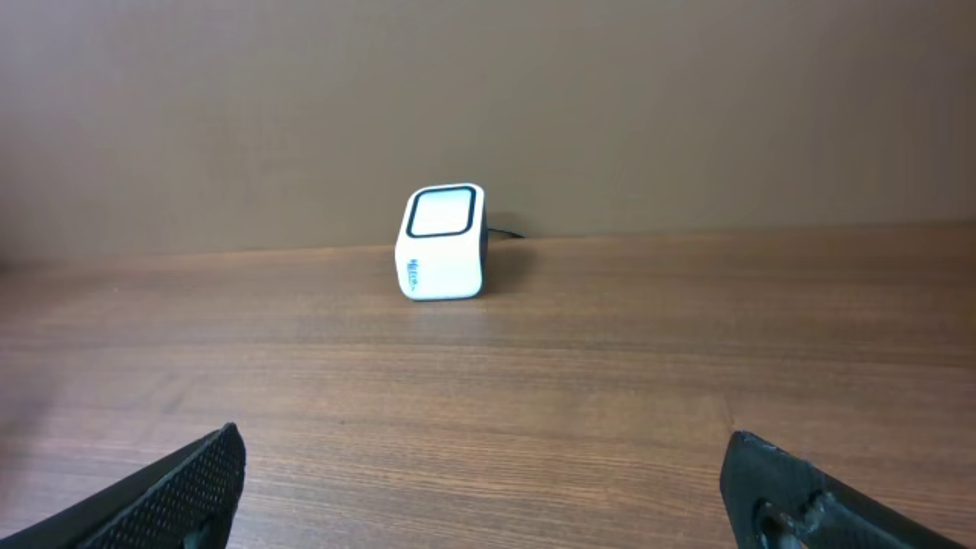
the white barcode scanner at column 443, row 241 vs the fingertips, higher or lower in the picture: higher
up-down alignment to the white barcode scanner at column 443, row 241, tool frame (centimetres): down by 10.9
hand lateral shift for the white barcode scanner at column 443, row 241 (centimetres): left by 4.4
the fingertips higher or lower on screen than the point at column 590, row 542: higher
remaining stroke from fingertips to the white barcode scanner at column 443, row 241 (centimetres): 39.9
